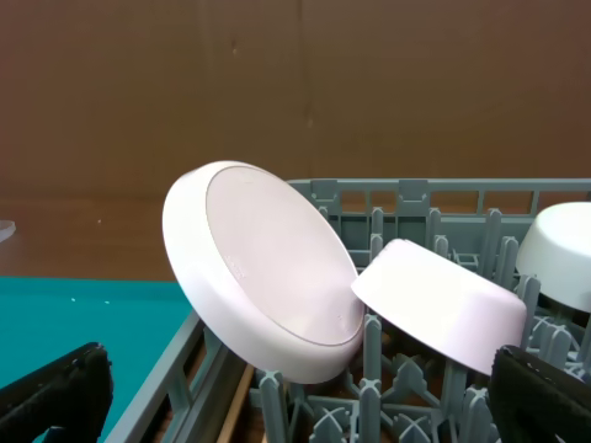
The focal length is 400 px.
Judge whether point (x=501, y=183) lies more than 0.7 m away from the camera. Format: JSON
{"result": false}
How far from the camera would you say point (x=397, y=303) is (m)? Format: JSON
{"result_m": 0.236}
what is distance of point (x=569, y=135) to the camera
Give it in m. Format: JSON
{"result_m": 0.516}
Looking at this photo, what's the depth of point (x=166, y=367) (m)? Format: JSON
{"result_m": 0.210}
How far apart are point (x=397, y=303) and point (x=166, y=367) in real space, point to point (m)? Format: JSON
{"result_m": 0.133}
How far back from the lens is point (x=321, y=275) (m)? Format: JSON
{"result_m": 0.301}
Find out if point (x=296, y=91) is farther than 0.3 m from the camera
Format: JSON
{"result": true}
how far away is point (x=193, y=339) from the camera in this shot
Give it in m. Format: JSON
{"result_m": 0.236}
